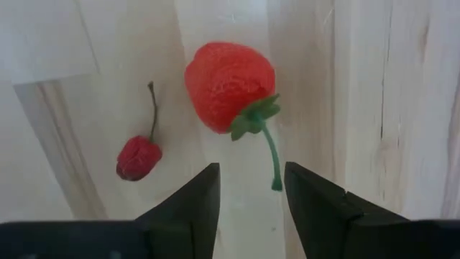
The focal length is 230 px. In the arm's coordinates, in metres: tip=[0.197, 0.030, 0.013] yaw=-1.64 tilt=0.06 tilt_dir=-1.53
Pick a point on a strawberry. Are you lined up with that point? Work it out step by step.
Strawberry: pixel (230, 86)
Where the gripper would land: (246, 146)
Error right in the picture ≈ -0.012 m
Error up in the picture ≈ 0.040 m
Picture right, in the arm's axes = (cos(yaw), sin(yaw)) = (cos(-1.64), sin(-1.64)) = (-0.069, -0.998)
Picture up, in the arm's axes = (-sin(yaw), cos(yaw)) = (0.998, -0.069)
Move = error right * picture right + error up * picture up = -0.012 * (-0.069, -0.998) + 0.040 * (0.998, -0.069) = (0.041, 0.009) m
Goal = tip + move = (0.197, 0.030) + (0.041, 0.009) = (0.238, 0.039) m
Distance to move = sqrt(0.041^2 + 0.009^2) = 0.042 m
Lined up (within 0.02 m)? 0.042 >= 0.02, so no
